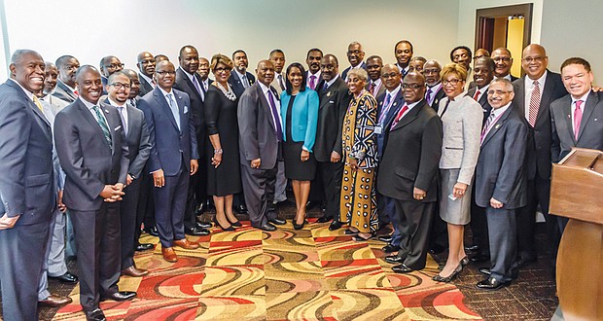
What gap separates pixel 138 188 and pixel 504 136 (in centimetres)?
280

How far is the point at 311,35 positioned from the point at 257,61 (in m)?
0.89

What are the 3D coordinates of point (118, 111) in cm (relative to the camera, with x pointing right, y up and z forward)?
(-134, 36, 380)

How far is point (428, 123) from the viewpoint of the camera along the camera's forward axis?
3.95 metres

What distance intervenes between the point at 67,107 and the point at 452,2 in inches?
242

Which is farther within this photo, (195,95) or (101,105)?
(195,95)

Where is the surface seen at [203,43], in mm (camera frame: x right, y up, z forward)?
(-1398, 1676, 7453)

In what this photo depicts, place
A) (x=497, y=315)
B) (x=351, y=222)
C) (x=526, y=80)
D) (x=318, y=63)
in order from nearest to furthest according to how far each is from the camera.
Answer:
(x=497, y=315) → (x=526, y=80) → (x=351, y=222) → (x=318, y=63)

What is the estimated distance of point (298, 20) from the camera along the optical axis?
7.60 meters

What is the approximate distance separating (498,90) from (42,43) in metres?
5.97

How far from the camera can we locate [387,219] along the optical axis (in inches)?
217

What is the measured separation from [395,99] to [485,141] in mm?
1048

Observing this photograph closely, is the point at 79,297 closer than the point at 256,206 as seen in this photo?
Yes

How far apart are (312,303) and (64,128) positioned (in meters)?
2.08

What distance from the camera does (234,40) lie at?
751 cm

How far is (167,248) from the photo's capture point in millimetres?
4656

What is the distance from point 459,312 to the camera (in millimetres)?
3625

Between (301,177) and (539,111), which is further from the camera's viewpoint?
(301,177)

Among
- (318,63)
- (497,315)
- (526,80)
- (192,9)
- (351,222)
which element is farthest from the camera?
(192,9)

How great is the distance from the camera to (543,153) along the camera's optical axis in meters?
4.13

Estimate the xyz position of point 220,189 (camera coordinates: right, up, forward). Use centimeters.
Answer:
(-85, -30, 543)

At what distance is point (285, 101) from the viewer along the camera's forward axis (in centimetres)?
537

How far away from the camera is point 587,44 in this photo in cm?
513
